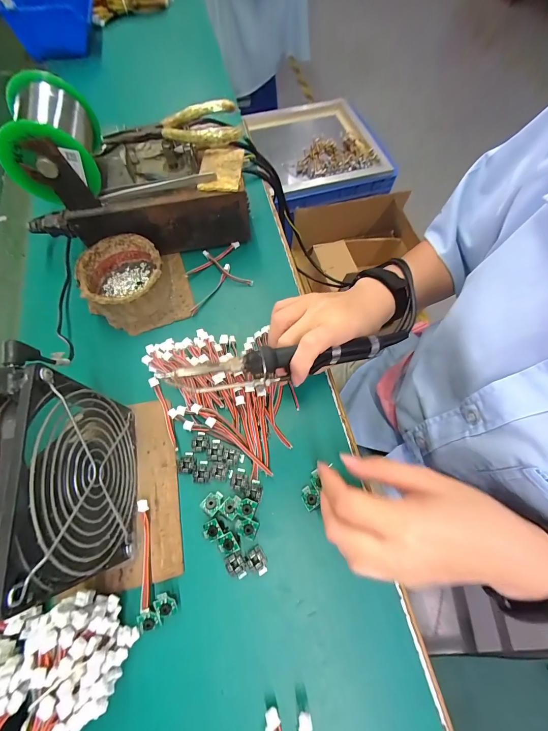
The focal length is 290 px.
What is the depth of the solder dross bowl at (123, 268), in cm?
30.7
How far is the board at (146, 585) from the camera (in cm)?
22.3
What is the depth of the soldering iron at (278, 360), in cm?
24.3
